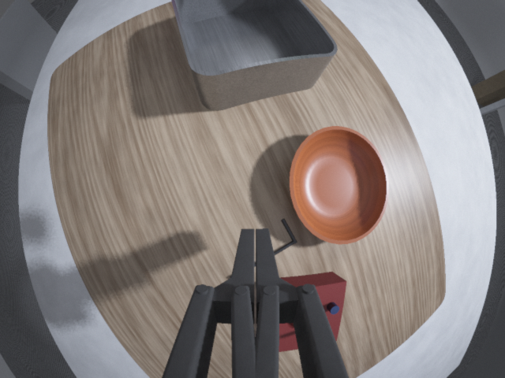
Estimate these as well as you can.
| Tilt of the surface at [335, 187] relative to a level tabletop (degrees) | 0 |
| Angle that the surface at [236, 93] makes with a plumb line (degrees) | 0 |
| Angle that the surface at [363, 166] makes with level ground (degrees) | 37 |
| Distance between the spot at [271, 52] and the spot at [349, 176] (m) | 0.15 |
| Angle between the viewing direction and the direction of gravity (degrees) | 6 |
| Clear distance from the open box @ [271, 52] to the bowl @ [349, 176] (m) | 0.05 |
